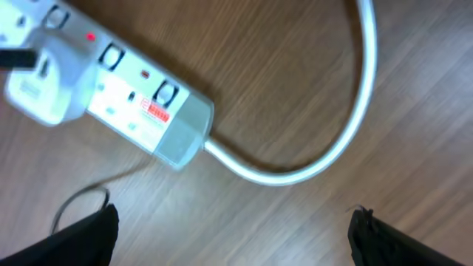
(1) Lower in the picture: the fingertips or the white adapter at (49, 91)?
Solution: the fingertips
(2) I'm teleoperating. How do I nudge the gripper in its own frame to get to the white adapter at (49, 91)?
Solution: left: 13.6 cm, then up: 2.6 cm, then forward: 9.8 cm
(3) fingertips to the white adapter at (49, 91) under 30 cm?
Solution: yes
